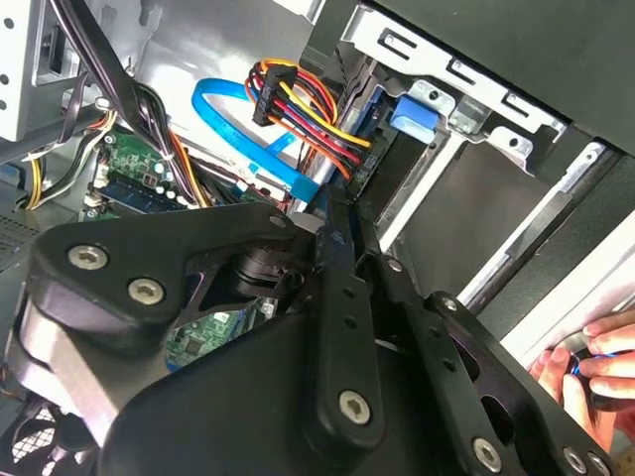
| the spot at pixel (56, 47) camera distance | 28.2 centimeters |
| the spot at pixel (127, 148) camera distance | 30.8 centimeters |
| the blue-edged disk near (413, 117) camera distance | 14.5 centimeters |
| the spot at pixel (280, 411) camera distance | 6.5 centimeters |
| the spot at pixel (321, 84) camera distance | 19.6 centimeters |
| the spot at pixel (289, 31) camera distance | 27.5 centimeters |
